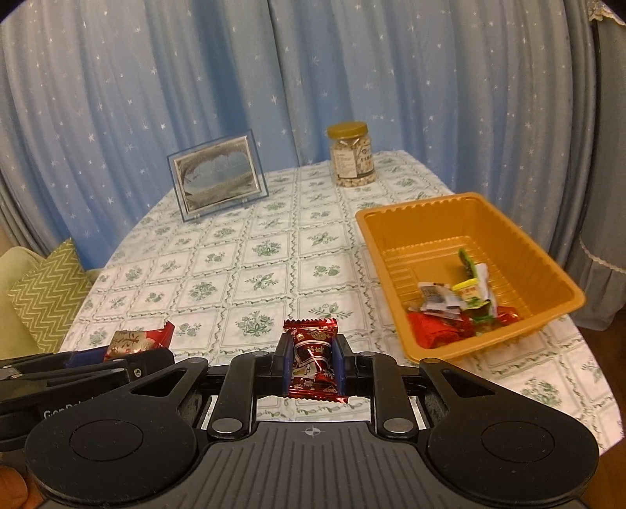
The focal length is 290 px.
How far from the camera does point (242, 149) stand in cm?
64.8

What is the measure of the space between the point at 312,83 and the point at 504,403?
0.937 meters

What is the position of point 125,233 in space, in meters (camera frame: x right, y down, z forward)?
(-0.757, -0.156, 1.013)

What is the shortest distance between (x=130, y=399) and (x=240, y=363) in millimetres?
38

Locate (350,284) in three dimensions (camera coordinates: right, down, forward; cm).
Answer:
(5.3, 1.8, 40.6)

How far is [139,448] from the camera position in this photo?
1.72 inches

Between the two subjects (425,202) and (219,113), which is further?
(219,113)

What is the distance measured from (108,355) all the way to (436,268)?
402 mm

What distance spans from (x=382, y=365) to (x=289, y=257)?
407 millimetres

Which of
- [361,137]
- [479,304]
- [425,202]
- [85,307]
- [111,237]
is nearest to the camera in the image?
[479,304]

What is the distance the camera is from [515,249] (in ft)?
1.057

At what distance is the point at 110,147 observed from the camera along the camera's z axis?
80.3 cm

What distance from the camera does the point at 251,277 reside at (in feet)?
1.510

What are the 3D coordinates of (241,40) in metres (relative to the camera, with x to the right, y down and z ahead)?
(-0.198, -0.644, 0.612)

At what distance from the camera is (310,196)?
0.661m

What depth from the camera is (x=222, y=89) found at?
77.4cm

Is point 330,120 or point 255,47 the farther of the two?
point 330,120

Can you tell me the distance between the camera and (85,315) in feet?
1.514

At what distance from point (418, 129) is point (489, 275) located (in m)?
0.728

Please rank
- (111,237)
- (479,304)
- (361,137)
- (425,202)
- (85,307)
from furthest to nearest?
(111,237), (361,137), (85,307), (425,202), (479,304)

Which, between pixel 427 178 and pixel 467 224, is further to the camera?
pixel 427 178

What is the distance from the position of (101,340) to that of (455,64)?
120.9 centimetres

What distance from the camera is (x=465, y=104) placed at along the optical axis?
2.542ft
